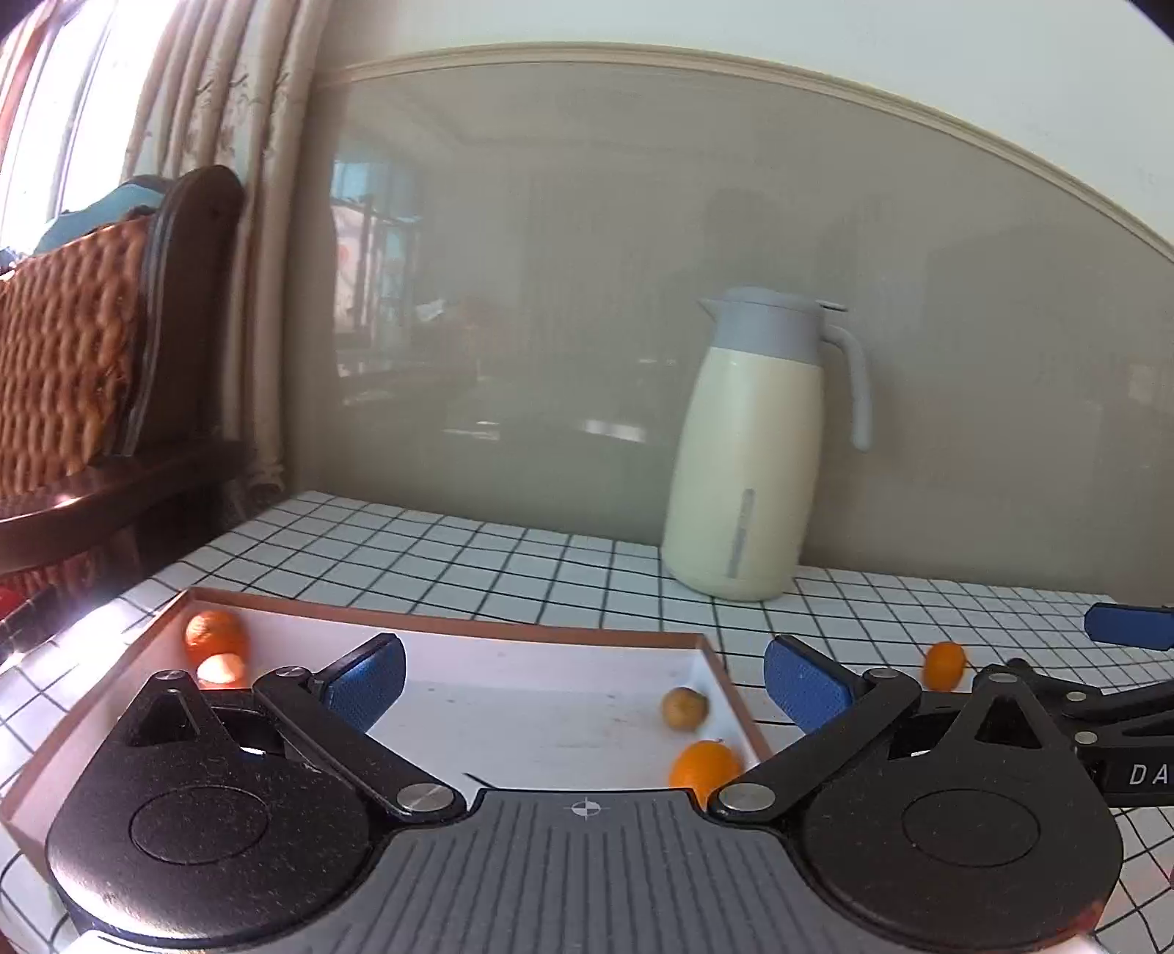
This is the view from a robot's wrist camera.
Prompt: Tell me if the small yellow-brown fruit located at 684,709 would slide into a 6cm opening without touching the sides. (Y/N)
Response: Y

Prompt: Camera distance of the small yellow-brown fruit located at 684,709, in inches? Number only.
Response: 11.6

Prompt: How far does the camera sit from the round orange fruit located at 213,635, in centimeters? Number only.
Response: 26.0

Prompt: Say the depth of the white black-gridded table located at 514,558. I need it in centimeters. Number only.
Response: 51.4

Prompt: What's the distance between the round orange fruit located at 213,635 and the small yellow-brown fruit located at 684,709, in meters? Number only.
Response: 0.277

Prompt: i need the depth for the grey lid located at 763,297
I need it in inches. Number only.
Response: 16.3

